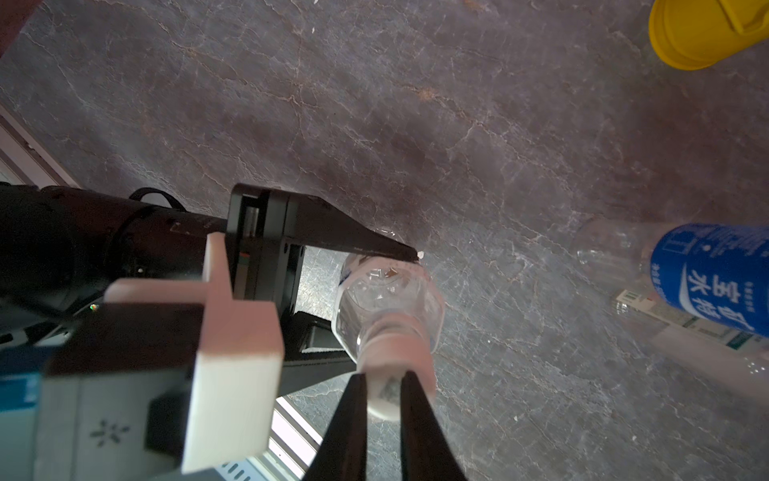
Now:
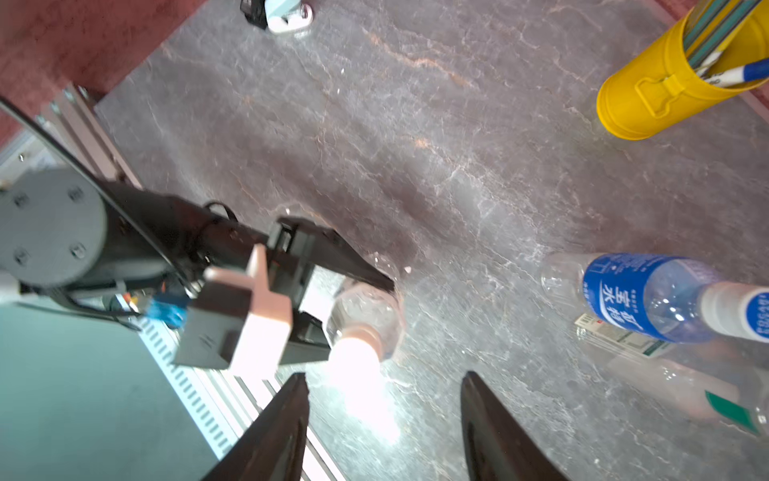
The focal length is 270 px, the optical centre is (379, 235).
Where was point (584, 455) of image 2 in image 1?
[621, 433]
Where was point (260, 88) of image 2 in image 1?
[207, 34]
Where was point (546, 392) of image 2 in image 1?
[581, 375]
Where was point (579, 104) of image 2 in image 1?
[626, 27]
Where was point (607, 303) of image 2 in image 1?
[694, 294]
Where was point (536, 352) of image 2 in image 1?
[571, 334]
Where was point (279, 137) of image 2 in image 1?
[243, 101]
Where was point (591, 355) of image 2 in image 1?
[632, 331]
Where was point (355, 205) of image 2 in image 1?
[350, 182]
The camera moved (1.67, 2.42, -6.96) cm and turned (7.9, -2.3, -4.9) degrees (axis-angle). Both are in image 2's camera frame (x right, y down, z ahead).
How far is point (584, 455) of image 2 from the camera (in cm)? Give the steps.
Match in image 1: (621, 433)
Lens distortion: small, but non-square pixels can throw off triangulation
Estimated depth ≈ 34.5 cm
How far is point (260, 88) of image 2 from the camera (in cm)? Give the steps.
Match in image 1: (207, 34)
Lens distortion: small, but non-square pixels can throw off triangulation
Estimated depth ≈ 41.1 cm
